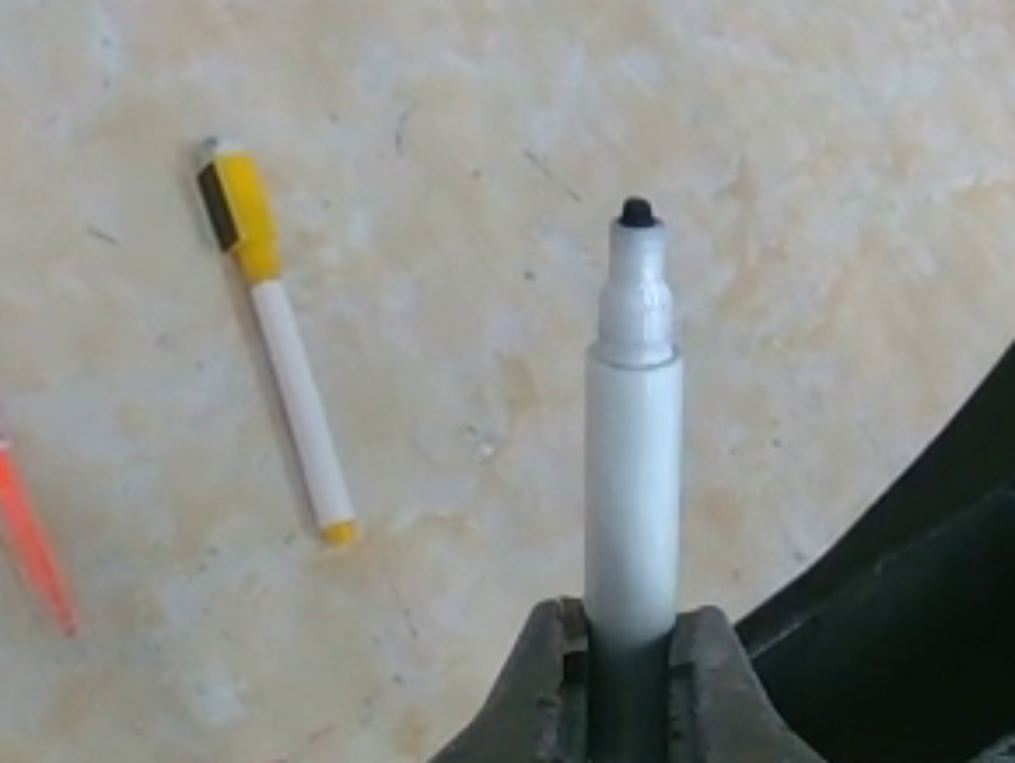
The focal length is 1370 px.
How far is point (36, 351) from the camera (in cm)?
32.9
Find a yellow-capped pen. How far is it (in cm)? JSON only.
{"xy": [236, 201], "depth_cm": 36.0}
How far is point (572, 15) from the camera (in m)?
0.474
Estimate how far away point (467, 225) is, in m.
0.421
